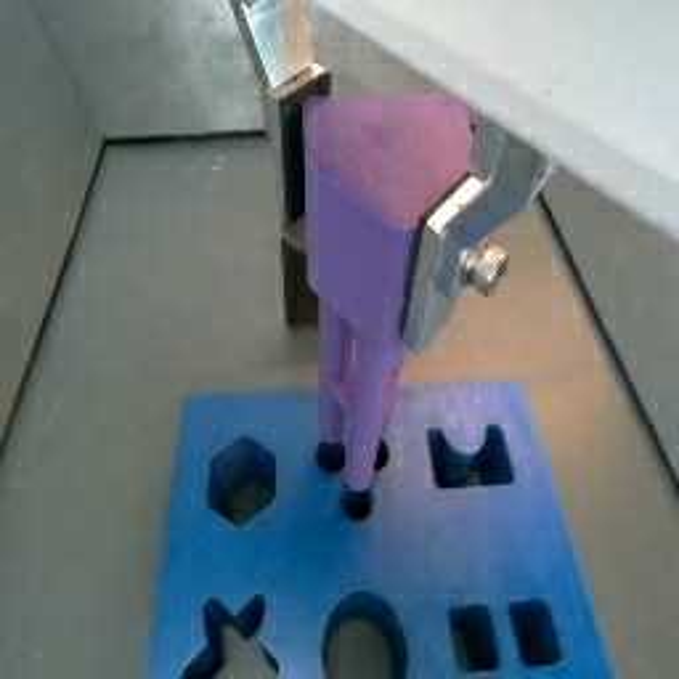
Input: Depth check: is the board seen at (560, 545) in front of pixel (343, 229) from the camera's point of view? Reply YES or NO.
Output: NO
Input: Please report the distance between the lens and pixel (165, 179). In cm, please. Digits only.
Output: 46.2
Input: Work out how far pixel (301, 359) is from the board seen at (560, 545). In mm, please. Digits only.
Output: 209
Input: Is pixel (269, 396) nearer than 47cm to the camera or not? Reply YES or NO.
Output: YES
